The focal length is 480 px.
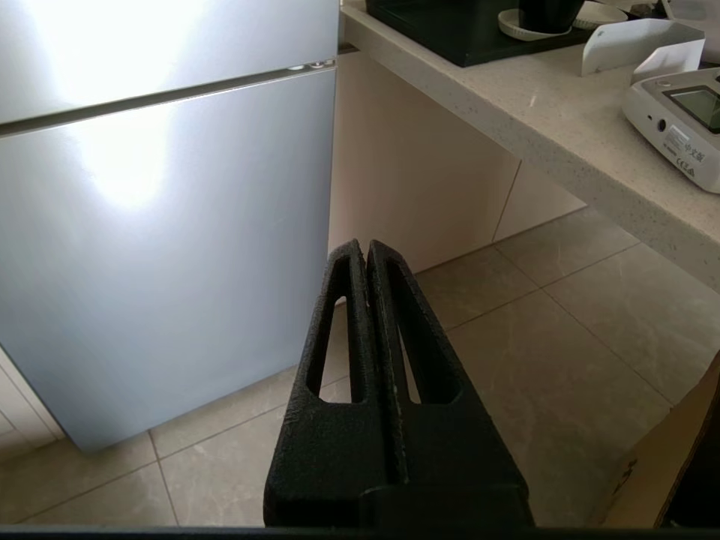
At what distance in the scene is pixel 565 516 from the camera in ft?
3.480

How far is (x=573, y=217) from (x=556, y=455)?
34.51 inches

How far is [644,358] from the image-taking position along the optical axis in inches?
53.27

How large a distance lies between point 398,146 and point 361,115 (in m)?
0.137

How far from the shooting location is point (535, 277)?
5.031 feet

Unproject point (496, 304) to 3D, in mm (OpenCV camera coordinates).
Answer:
(387, 98, 1450)

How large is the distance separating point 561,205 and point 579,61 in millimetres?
964

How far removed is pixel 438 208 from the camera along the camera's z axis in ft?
4.129

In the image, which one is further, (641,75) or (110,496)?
(110,496)

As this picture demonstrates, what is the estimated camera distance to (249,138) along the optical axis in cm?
74.3

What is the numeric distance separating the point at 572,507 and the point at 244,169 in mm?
964

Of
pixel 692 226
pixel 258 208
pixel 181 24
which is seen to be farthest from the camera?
pixel 258 208

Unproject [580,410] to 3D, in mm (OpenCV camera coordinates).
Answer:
(529, 339, 1234)

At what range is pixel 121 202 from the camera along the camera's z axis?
69.5cm

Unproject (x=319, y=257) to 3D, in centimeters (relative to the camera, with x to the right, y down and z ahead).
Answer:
(-8.5, -2.7, 99.5)

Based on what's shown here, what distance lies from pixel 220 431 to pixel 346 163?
670 millimetres

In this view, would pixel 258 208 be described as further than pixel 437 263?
No

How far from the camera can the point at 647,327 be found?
142.6cm

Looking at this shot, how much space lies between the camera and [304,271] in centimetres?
100.8

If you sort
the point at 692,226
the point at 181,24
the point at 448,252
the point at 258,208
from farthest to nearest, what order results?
the point at 448,252 → the point at 258,208 → the point at 181,24 → the point at 692,226

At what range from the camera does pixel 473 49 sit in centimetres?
63.9

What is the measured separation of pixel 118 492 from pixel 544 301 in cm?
120.4

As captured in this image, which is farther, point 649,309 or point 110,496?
point 649,309
